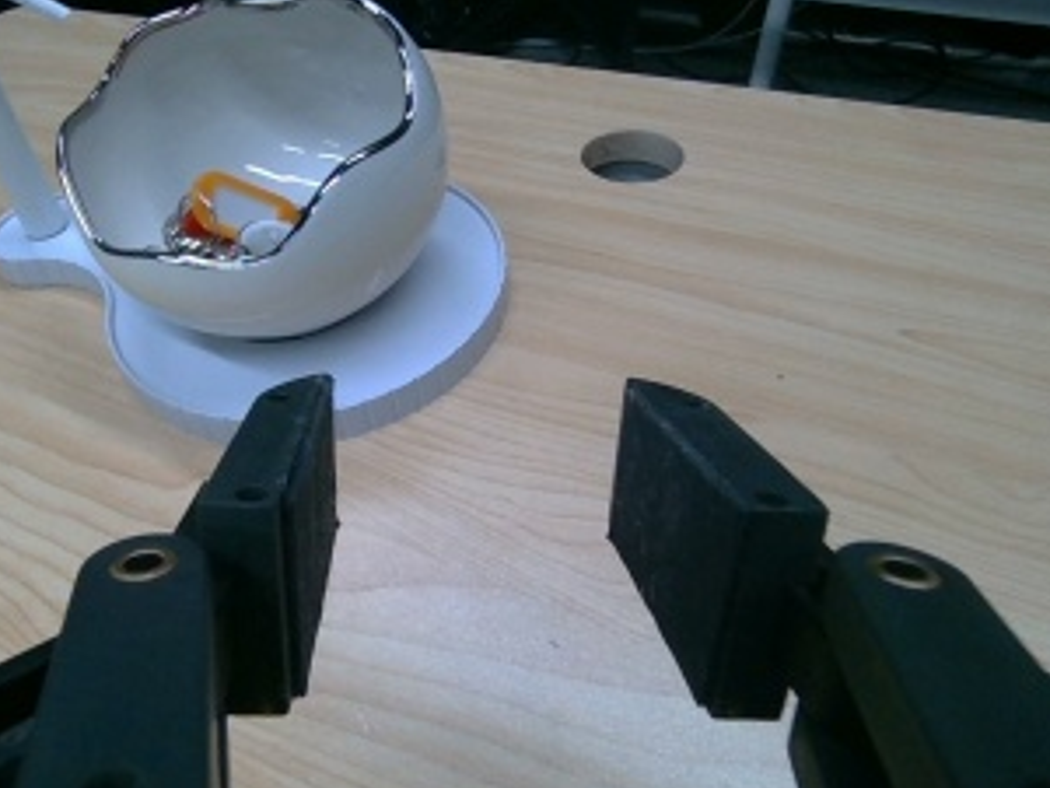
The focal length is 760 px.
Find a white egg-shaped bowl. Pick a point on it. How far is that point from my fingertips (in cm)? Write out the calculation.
Where the fingertips would meet: pixel (475, 457), depth: about 11.2 cm
White egg-shaped bowl: pixel (264, 103), depth: about 30.8 cm
Ahead = object depth - fingertip depth = 30.8 - 11.2 = 19.6 cm
Right of the fingertips: about -7.0 cm
Down from the fingertips: about -13.2 cm
Straight-line distance = sqrt(ahead^2 + right^2 + down^2) = sqrt(19.6^2 + (-7.0)^2 + (-13.2)^2) = 24.6 cm
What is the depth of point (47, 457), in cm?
28.6
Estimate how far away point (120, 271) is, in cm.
25.0
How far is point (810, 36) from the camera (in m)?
1.756
